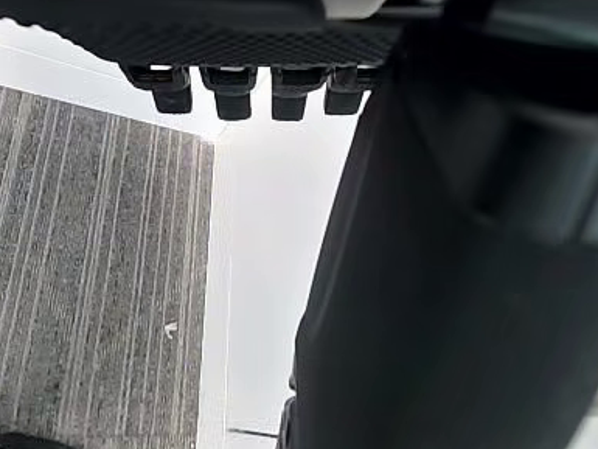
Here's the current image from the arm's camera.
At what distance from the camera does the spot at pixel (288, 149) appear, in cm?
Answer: 50.0 centimetres
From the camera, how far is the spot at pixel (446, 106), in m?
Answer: 0.048 metres
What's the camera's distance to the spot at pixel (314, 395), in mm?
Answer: 66 millimetres
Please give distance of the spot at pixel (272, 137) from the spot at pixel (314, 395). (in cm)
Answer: 49.2 centimetres
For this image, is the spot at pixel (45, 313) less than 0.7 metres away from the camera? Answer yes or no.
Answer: yes
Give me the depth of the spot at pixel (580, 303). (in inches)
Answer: 1.8 inches
